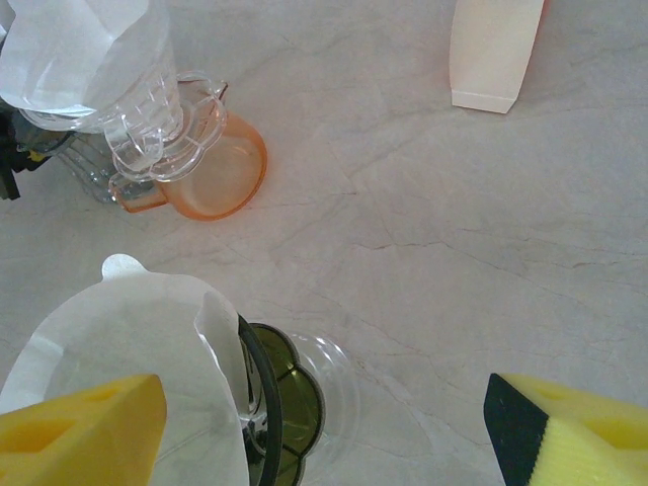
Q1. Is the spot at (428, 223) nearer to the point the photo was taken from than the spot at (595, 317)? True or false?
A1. False.

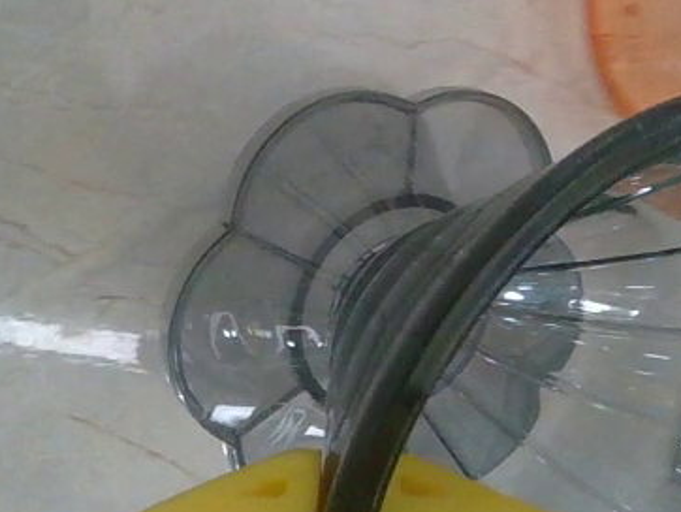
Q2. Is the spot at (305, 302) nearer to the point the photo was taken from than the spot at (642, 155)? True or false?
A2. False.

